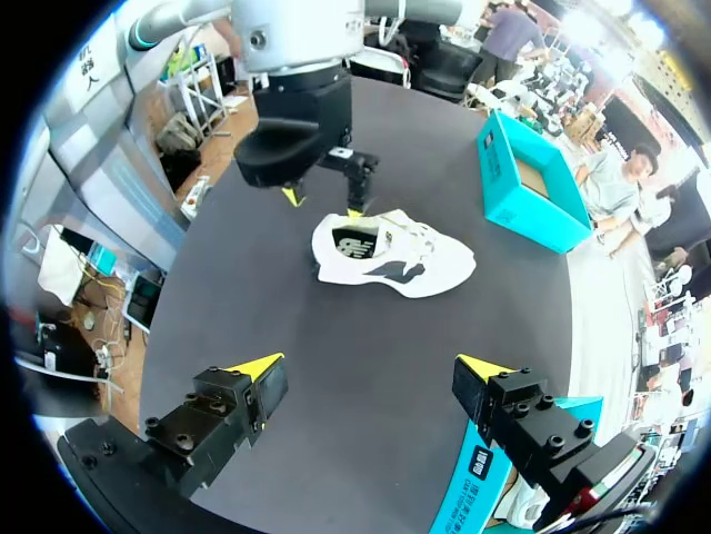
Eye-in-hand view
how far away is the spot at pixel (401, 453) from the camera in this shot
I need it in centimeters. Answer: 31.2 centimeters
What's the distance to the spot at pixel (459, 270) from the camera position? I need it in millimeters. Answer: 391 millimeters
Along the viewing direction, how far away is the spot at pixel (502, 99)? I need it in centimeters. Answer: 163.6 centimeters
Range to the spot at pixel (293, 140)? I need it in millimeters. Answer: 151 millimeters
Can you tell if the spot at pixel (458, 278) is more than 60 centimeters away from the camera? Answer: no
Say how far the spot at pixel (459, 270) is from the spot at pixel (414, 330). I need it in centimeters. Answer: 13.1 centimeters
